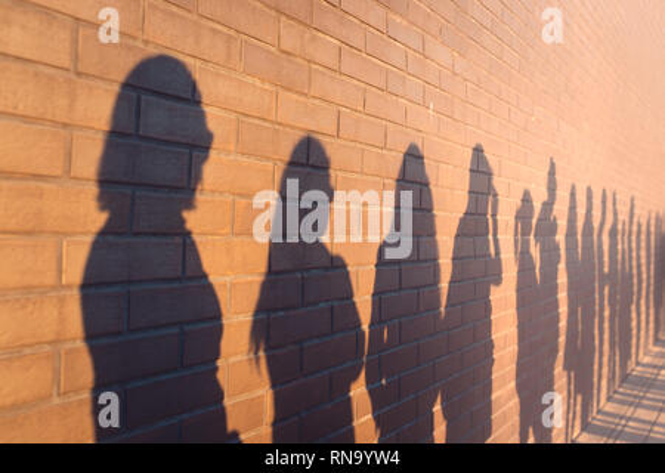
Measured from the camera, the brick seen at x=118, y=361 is 1097 mm away.
